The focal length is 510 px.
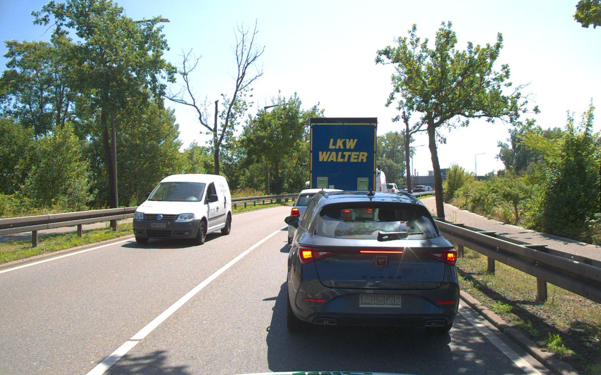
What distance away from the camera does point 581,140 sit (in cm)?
1350

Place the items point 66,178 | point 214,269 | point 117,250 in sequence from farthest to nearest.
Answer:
1. point 66,178
2. point 117,250
3. point 214,269

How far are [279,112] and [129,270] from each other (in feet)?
107

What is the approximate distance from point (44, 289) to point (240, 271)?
3.17 m

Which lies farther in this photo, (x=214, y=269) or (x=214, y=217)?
(x=214, y=217)

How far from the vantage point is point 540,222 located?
15664 millimetres

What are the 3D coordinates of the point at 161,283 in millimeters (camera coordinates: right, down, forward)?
(-2240, 1477, 7863)

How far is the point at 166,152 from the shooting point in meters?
29.8

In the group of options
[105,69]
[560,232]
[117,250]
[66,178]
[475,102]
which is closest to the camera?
[117,250]

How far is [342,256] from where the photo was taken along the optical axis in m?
4.51

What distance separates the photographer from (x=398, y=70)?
17.1 m

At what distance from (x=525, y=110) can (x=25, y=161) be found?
96.4 feet

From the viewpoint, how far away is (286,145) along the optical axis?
4158 centimetres

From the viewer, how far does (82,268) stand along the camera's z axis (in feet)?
30.0

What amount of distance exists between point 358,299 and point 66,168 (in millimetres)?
24599

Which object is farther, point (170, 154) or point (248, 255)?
point (170, 154)

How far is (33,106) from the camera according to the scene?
133ft

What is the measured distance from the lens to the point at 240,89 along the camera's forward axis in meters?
29.4

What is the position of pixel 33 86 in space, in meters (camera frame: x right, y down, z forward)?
(-21.35, -7.37, 39.64)

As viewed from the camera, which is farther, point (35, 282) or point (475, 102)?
point (475, 102)

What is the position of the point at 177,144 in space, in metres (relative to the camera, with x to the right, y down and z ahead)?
(-7.78, -2.31, 30.73)

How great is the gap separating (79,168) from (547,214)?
24.9 m

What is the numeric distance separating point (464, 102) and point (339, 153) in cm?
575
